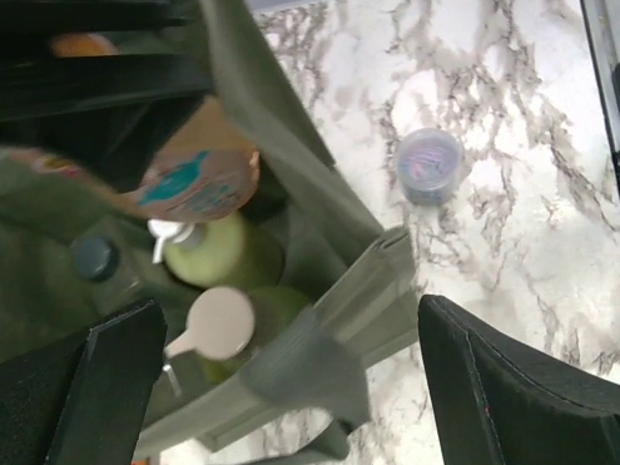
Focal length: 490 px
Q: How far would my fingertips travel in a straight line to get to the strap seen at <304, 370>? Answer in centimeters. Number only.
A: 6
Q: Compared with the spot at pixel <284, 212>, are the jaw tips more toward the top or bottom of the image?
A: bottom
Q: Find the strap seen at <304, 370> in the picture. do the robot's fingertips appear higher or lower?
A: higher
